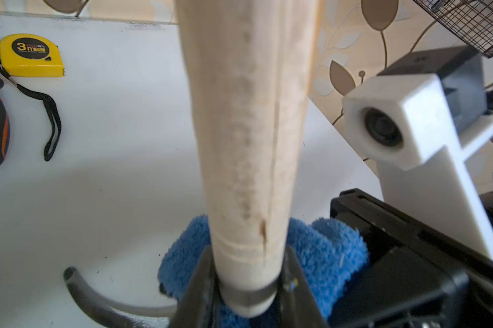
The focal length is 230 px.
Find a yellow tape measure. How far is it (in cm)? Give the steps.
Position in the image: (31, 58)
Edges: (31, 34), (31, 76)
Apparent size = 76 − 34 = 42 px
Physical size ≈ 5.4 cm
Depth = focal length × physical size / apparent size = 230 × 5.4 / 42 = 29.6 cm
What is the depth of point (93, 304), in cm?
20.1
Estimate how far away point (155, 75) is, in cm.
40.3
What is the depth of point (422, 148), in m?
0.098
